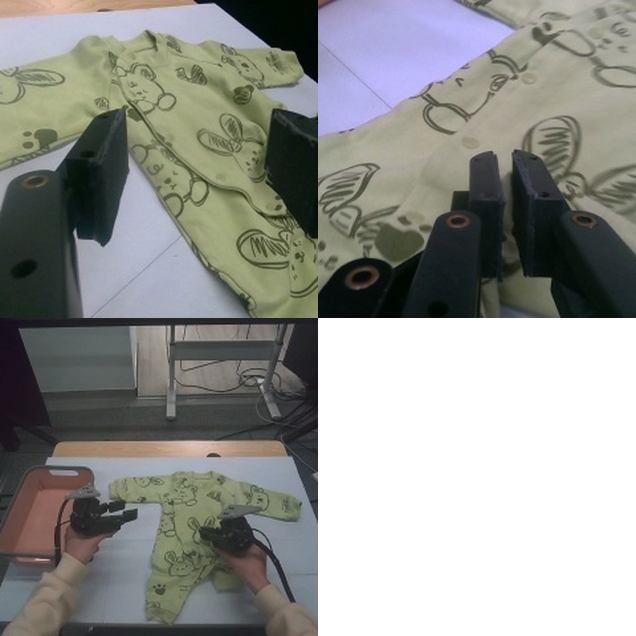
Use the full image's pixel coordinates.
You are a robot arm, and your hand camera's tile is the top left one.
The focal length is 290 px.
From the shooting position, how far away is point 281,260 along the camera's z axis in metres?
0.229

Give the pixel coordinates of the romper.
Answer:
(183,126)

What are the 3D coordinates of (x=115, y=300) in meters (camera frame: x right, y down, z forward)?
(-0.027, 0.089, 0.182)

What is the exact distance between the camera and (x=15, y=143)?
231mm

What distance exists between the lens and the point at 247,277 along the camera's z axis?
0.210 metres

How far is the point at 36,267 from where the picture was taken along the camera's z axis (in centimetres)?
5.4

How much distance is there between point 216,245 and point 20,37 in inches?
11.38

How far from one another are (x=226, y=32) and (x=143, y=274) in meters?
0.458

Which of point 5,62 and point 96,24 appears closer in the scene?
point 5,62

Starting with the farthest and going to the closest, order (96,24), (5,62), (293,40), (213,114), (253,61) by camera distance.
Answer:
(293,40)
(253,61)
(96,24)
(213,114)
(5,62)

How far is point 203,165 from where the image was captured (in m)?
0.278

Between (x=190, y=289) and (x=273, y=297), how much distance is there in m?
0.062

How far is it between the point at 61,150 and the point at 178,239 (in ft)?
0.388

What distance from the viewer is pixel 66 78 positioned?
296 millimetres

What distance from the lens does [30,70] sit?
0.286m

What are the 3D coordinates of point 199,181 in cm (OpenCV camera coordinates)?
(3.8, 2.0, 26.4)

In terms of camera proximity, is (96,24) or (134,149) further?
(96,24)

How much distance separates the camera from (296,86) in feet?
1.528
